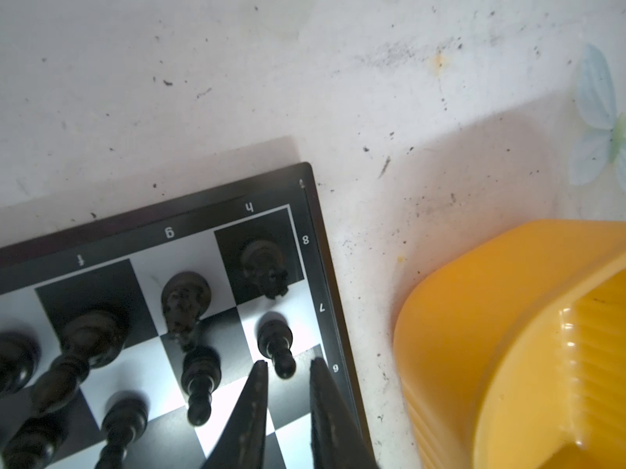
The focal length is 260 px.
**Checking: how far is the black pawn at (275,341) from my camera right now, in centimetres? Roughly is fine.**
About 11 centimetres.

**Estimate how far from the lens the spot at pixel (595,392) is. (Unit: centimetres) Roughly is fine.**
I'd say 22 centimetres.

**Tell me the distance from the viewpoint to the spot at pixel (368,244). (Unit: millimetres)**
Somewhere near 148 millimetres.

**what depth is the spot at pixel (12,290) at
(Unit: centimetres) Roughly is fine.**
Around 8 centimetres.

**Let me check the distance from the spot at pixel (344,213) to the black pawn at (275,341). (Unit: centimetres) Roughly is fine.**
Looks like 7 centimetres.

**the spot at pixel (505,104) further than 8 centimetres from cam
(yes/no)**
Yes.

